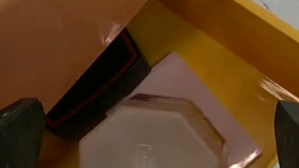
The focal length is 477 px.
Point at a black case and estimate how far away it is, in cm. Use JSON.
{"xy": [98, 94], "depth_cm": 24.4}
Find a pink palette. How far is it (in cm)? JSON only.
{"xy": [180, 82], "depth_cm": 25.9}
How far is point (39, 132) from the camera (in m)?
0.150
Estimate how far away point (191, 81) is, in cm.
25.9
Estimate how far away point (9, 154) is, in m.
0.122
